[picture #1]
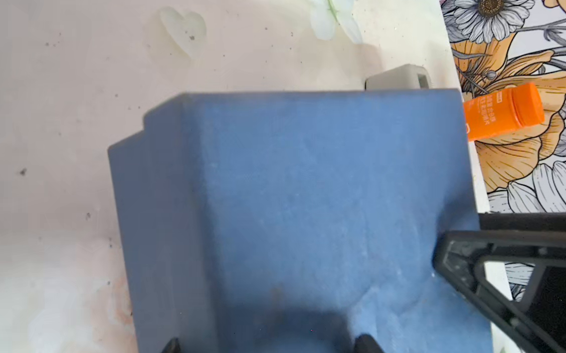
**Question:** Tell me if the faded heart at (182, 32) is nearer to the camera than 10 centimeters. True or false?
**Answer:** False

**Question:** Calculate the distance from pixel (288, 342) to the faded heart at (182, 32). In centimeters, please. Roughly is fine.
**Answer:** 20

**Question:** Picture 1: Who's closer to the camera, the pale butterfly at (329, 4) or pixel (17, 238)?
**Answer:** pixel (17, 238)

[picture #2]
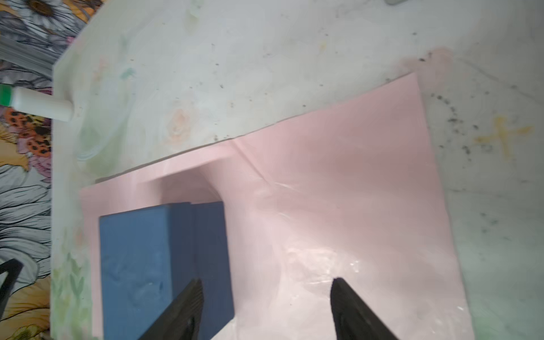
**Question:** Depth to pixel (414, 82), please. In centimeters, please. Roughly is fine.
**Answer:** 15

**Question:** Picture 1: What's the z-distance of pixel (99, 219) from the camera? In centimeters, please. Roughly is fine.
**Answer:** 17

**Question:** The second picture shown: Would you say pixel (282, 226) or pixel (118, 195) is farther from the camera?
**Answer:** pixel (118, 195)

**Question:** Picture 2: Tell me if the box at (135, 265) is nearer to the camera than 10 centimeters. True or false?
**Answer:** False

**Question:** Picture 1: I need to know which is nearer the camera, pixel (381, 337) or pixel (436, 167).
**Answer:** pixel (381, 337)

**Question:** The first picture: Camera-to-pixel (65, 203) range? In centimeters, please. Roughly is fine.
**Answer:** 16

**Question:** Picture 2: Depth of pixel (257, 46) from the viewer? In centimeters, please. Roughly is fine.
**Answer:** 22

